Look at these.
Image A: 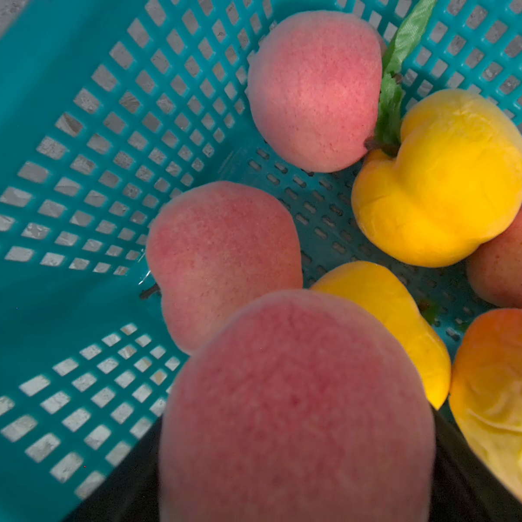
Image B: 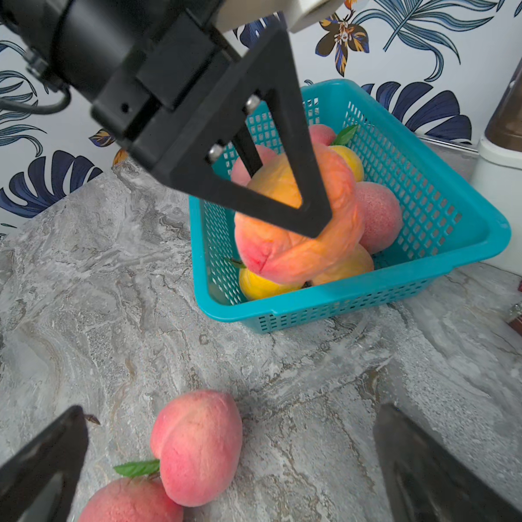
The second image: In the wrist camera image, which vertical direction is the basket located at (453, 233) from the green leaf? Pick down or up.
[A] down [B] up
[B]
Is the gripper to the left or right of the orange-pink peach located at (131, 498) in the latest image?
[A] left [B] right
[B]
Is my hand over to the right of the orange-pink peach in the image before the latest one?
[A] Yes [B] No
[A]
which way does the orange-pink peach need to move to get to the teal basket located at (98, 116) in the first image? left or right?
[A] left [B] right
[A]
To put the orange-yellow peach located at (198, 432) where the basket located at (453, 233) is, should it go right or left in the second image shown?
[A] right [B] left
[A]
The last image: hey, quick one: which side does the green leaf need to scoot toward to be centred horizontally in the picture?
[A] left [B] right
[B]
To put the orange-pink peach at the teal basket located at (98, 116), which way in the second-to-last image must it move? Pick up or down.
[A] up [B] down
[A]
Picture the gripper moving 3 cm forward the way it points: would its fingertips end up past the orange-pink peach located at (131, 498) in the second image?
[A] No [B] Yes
[A]
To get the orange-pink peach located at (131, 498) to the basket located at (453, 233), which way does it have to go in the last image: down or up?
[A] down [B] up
[B]
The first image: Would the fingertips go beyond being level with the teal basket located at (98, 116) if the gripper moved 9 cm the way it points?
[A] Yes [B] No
[A]
